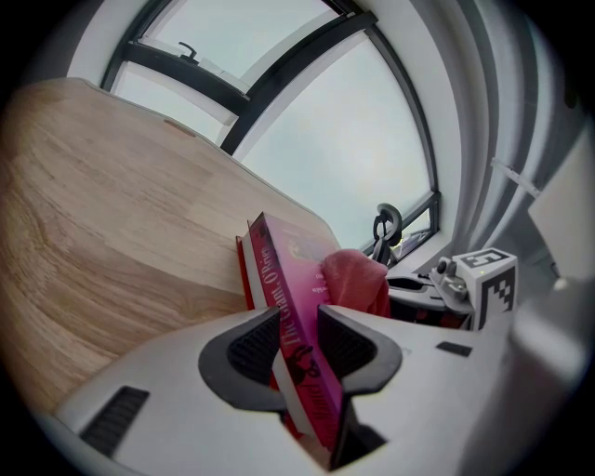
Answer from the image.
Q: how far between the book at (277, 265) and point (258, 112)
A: Approx. 74.2 cm.
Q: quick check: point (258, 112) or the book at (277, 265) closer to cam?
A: The book at (277, 265).
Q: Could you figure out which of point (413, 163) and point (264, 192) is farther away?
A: Point (413, 163).
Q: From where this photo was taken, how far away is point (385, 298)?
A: Approx. 12.3 cm.
